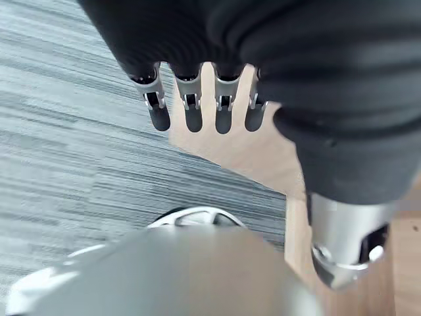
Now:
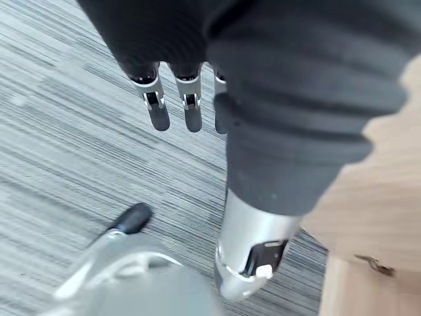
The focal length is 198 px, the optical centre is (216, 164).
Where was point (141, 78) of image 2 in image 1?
on the gripper
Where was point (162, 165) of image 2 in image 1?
[87, 145]
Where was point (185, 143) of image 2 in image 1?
[109, 115]
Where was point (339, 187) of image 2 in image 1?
hidden
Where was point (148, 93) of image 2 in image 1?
on the gripper
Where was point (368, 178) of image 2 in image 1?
hidden
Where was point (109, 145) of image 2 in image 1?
[17, 136]
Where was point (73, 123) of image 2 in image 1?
out of view
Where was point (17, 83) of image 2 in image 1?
out of view
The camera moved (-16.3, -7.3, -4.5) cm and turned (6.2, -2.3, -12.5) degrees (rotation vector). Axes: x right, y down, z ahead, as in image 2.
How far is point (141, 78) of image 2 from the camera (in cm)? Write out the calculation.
Same point in image 1: it moves with the camera, so can't triangulate
Depth by eye: about 11.0 cm
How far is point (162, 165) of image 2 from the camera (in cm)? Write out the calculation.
Same point in image 1: (87, 145)
Lens distortion: small
Without the rotation = (87, 145) rotated by (-6.2, 2.3, 12.5) degrees = (104, 141)
Shift in x = 104 - 162 = -58 px
Pixels from centre = 104 - 216 = -112 px
Depth = (focal length * move right - pixels from centre * move ahead) / shift = (198 * (-16.3) - (-112) * (-4.5)) / (-58) = (-3227.4 - 504) / (-58) = -3731.4 / (-58) = 64.3 cm
